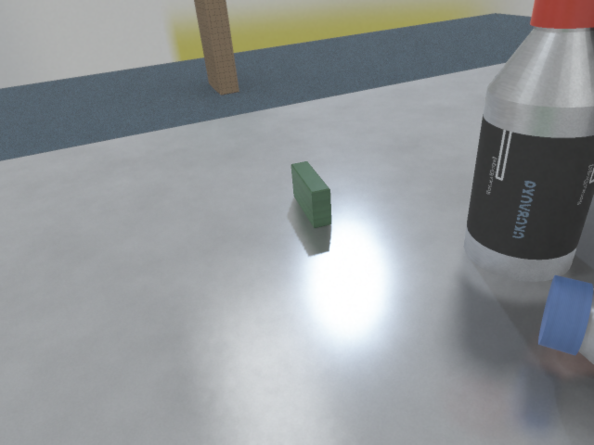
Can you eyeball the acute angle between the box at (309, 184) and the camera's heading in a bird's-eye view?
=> 14°
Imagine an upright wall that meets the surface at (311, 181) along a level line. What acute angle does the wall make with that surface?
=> 89°
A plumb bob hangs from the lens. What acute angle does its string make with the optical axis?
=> 59°
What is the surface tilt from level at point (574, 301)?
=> 29°
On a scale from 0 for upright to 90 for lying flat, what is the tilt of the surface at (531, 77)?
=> 31°
